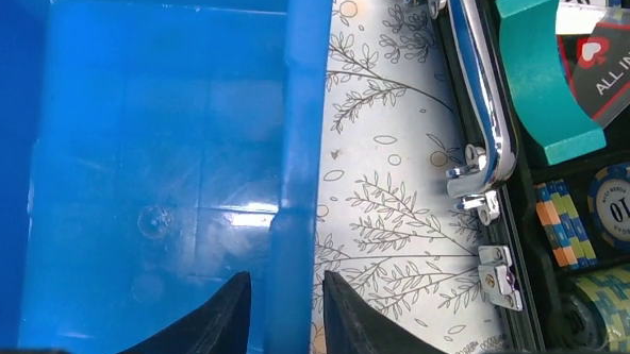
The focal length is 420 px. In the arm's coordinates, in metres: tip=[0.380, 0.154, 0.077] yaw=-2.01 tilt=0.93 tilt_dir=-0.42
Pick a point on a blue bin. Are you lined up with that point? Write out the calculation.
Blue bin: pixel (136, 110)
Where the gripper would land if lowered straight down: (285, 282)
Error right in the image ≈ -0.080 m
Error up in the image ≈ 0.084 m
Image right, in the arm's axes = (cos(yaw), sin(yaw)) = (cos(-2.01), sin(-2.01)) = (-0.425, -0.905)
Image up, in the arm's axes = (-sin(yaw), cos(yaw)) = (0.905, -0.425)
Move = error right * image right + error up * image up = -0.080 * (-0.425, -0.905) + 0.084 * (0.905, -0.425) = (0.110, 0.037) m
Goal = tip + move = (0.380, 0.154) + (0.110, 0.037) = (0.490, 0.191) m
Distance to move = sqrt(0.110^2 + 0.037^2) = 0.116 m
Lined up (within 0.02 m)? 0.116 >= 0.02, so no
